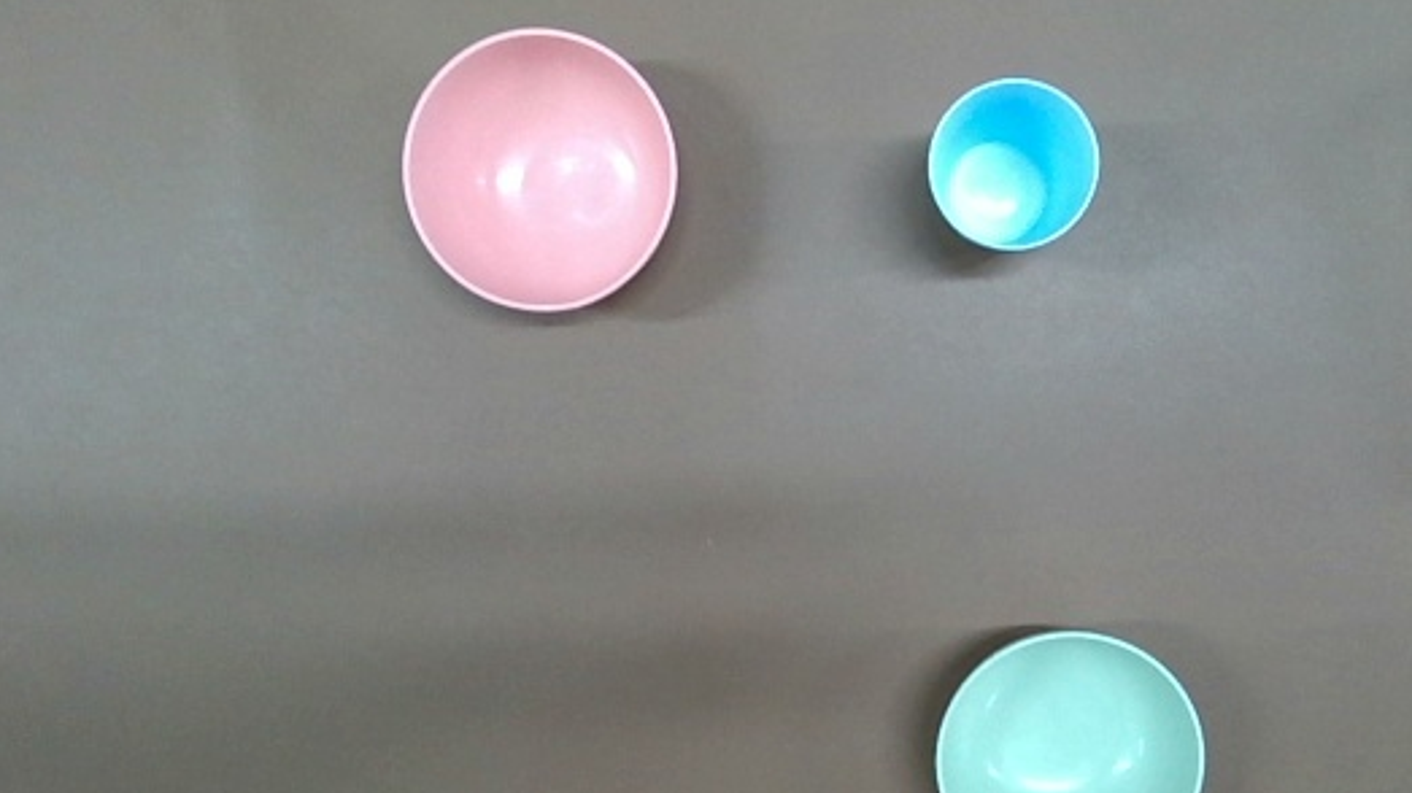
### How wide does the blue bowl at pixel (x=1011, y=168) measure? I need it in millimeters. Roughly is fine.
82

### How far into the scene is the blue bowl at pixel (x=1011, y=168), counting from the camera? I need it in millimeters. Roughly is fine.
542

